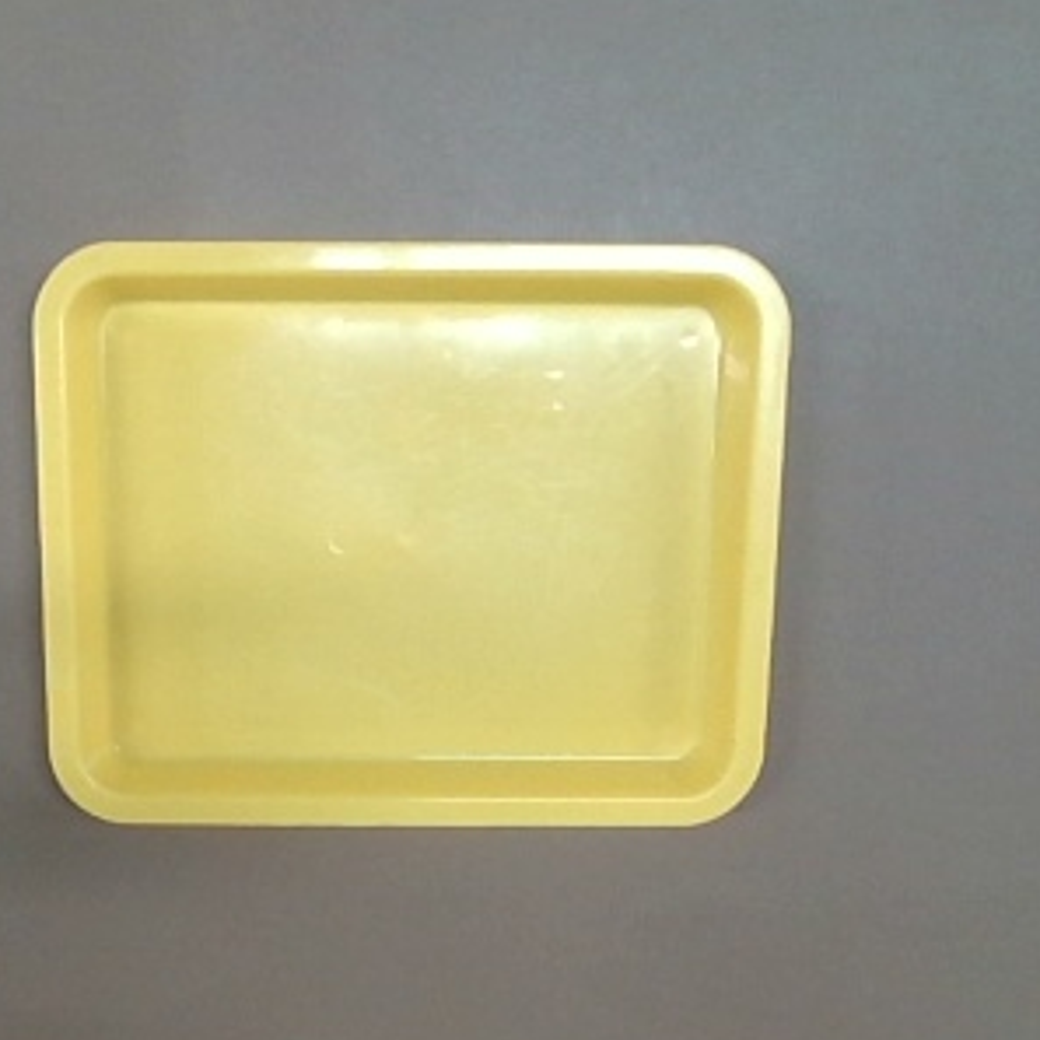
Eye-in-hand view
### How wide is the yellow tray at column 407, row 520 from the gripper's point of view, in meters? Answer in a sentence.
The yellow tray at column 407, row 520 measures 0.333 meters across.

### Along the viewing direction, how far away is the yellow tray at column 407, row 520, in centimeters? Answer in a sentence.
The estimated depth of the yellow tray at column 407, row 520 from the camera is 64.1 centimeters.

